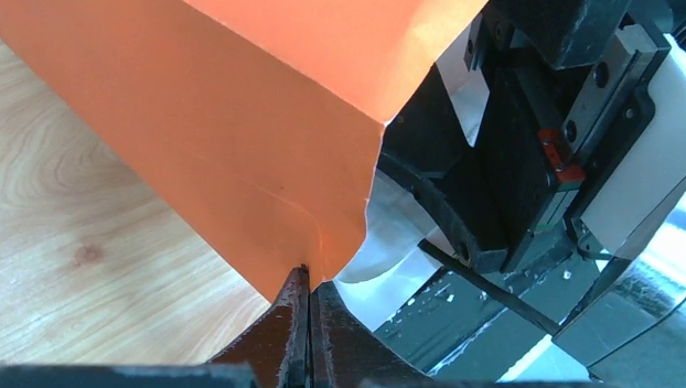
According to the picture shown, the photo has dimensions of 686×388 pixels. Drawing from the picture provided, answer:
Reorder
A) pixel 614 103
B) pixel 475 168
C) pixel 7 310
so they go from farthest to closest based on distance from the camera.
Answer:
pixel 7 310, pixel 475 168, pixel 614 103

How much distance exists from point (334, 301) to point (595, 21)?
79 mm

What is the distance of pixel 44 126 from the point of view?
27.0 cm

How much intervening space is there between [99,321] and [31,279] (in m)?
0.046

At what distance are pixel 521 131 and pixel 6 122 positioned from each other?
0.270m

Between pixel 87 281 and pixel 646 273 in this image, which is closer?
pixel 646 273

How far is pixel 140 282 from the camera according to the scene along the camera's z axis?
29.1cm

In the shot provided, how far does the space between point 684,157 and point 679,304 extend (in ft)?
0.116

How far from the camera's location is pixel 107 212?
0.285 meters

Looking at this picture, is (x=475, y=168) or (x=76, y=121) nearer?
(x=475, y=168)

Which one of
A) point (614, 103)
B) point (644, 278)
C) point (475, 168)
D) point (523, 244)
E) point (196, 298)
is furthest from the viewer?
point (196, 298)

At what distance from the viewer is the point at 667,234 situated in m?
0.091

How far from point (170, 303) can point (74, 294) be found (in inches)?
2.25

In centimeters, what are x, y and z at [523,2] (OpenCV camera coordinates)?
(3.9, -4.2, 10.9)

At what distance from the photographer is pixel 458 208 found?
0.582ft

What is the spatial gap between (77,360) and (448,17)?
0.934 ft

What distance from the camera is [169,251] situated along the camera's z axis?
30.2cm

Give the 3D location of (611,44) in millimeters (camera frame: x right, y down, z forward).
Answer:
(63, -35, 117)

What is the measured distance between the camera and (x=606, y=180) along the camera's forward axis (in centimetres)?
13.4

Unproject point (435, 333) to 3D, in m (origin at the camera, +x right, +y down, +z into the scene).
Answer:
(0.078, 0.120, 0.409)

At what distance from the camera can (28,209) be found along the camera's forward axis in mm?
263

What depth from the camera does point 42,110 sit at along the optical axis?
0.886ft
